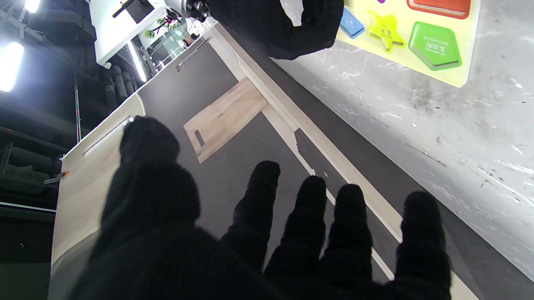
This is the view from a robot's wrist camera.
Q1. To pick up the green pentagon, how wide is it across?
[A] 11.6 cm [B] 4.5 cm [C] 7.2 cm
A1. [B] 4.5 cm

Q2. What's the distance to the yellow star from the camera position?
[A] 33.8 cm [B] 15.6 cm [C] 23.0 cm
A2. [C] 23.0 cm

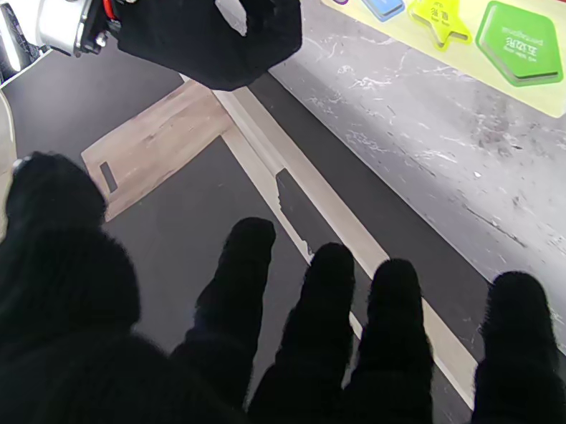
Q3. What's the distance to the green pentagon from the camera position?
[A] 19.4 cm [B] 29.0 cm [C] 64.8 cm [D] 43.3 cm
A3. [A] 19.4 cm

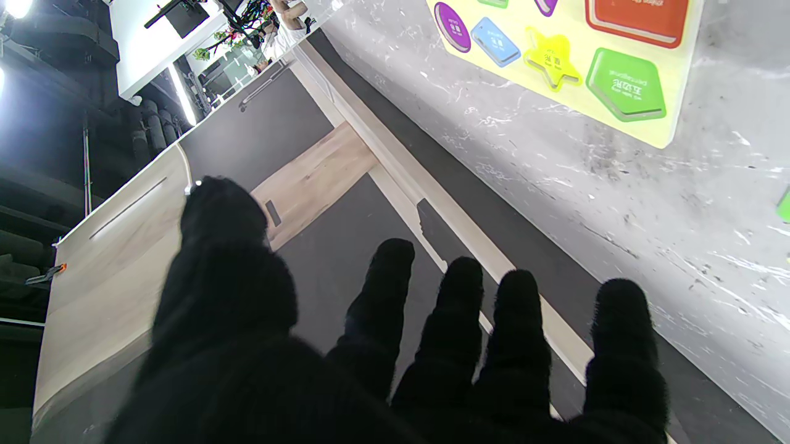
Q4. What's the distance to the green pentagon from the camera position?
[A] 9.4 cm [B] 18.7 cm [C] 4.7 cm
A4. [B] 18.7 cm

